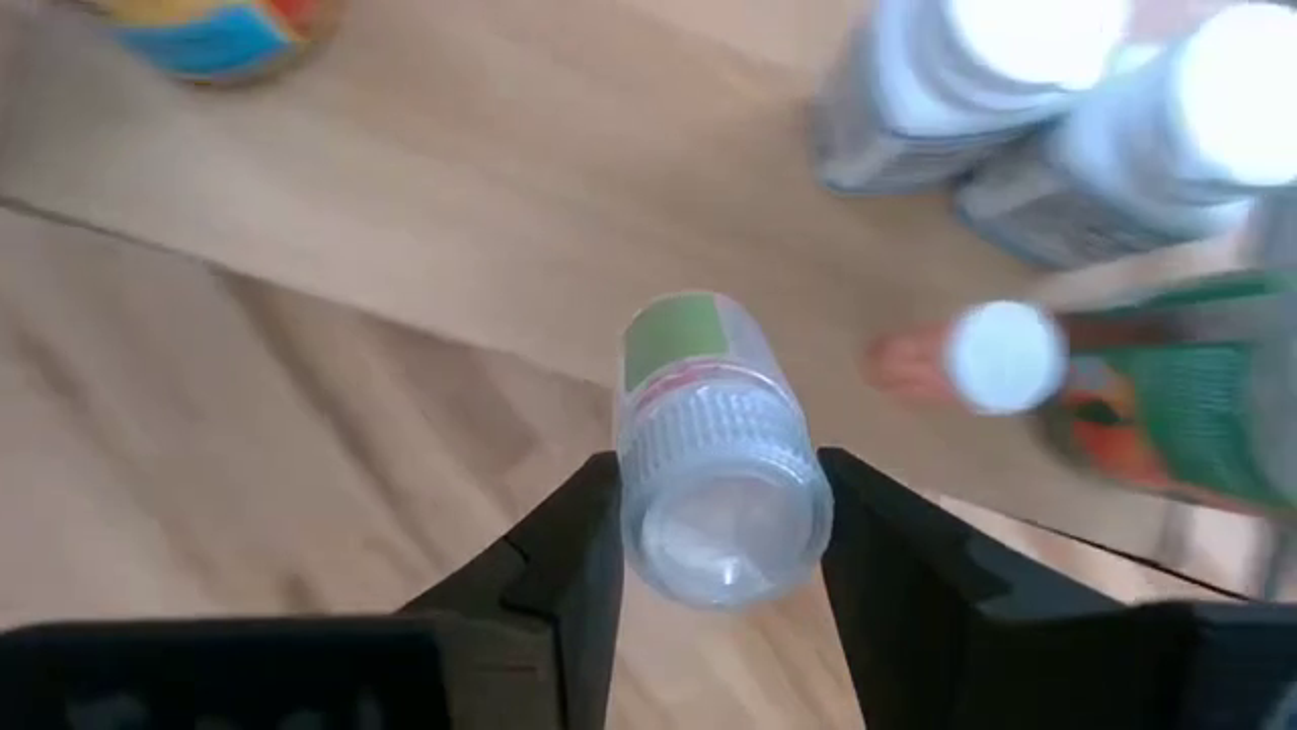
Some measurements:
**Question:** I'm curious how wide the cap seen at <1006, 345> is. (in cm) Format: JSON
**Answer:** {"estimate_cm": 3.0}

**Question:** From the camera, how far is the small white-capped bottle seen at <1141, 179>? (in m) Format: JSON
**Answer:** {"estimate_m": 0.156}

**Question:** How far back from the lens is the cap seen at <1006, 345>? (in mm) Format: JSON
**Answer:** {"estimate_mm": 156}

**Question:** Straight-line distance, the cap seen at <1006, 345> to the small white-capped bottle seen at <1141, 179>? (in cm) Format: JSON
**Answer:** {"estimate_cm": 5.1}

